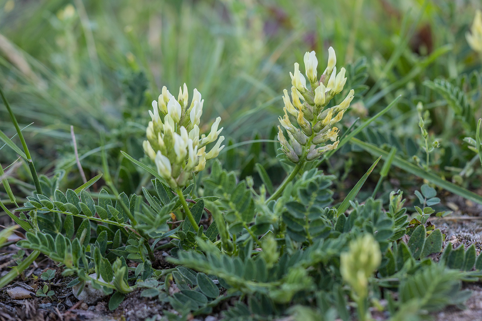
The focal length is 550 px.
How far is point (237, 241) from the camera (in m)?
0.229
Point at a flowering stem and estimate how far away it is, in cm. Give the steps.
Location: (187, 209)
Edges: (177, 188), (197, 231)
Apparent size = sqrt((197 - 177)^2 + (231 - 188)^2) = 47 px
Physical size: about 1.9 cm
Depth = focal length * physical size / apparent size = 550 * 1.9 / 47 = 22.2 cm
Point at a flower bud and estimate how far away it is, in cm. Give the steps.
Location: (360, 263)
Edges: (354, 290), (367, 234)
Apparent size = sqrt((367 - 354)^2 + (290 - 234)^2) = 57 px
Physical size: about 2.0 cm
Depth = focal length * physical size / apparent size = 550 * 2.0 / 57 = 19.3 cm
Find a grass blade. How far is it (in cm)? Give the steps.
Location: (360, 128)
Edges: (316, 165), (400, 96)
Apparent size = sqrt((400 - 316)^2 + (165 - 96)^2) = 109 px
Physical size: about 5.0 cm
Depth = focal length * physical size / apparent size = 550 * 5.0 / 109 = 25.2 cm
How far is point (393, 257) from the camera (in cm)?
21.9
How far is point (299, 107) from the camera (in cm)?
23.1
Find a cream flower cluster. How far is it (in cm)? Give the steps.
Location: (312, 109)
Edges: (297, 162), (331, 46)
Apparent size = sqrt((331 - 297)^2 + (162 - 46)^2) = 121 px
Physical size: about 5.1 cm
Depth = focal length * physical size / apparent size = 550 * 5.1 / 121 = 23.2 cm
